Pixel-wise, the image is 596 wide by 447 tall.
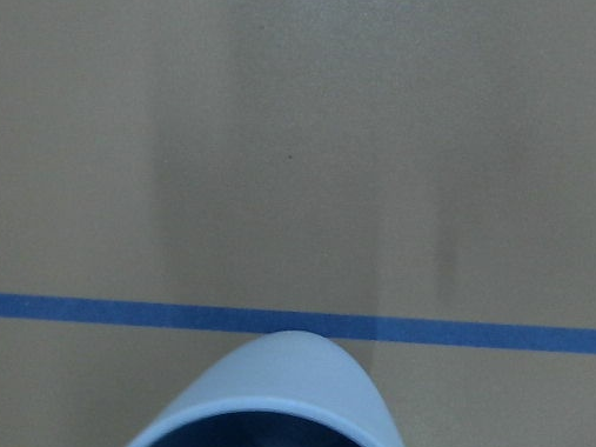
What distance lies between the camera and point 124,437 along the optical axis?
233 mm

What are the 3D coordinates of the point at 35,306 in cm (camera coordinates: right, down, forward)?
(-10.8, 3.4, 23.1)

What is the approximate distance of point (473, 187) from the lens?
216mm

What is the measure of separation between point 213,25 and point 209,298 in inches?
4.38

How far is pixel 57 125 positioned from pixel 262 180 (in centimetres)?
8.8

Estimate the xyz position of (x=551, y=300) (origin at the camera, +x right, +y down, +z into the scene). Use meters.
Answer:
(0.103, 0.031, 0.217)

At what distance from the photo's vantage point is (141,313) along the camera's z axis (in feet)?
0.750

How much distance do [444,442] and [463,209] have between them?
96 mm

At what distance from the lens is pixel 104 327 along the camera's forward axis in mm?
230

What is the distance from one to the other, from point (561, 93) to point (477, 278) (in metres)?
0.081

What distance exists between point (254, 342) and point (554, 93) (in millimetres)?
155

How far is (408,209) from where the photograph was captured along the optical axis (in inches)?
8.59

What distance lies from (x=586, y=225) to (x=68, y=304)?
214 mm

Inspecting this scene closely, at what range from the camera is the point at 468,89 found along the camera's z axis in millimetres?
213

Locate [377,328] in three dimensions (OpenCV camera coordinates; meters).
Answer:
(0.033, 0.043, 0.223)

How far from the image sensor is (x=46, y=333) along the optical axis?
23.2 centimetres

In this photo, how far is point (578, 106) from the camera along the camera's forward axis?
211mm

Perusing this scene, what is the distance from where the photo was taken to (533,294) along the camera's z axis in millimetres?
217
